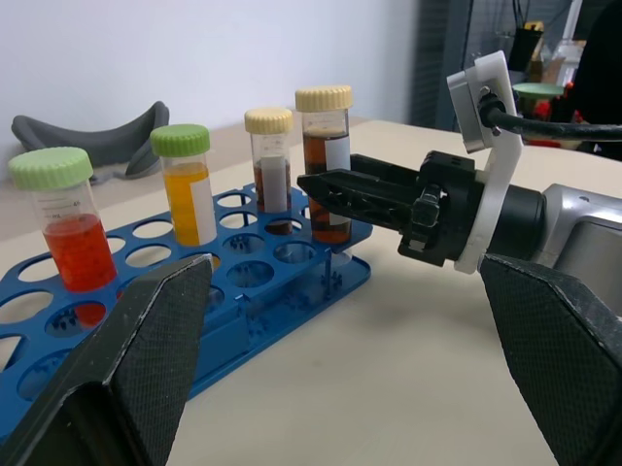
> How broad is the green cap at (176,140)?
Best guess: 3.3 centimetres.
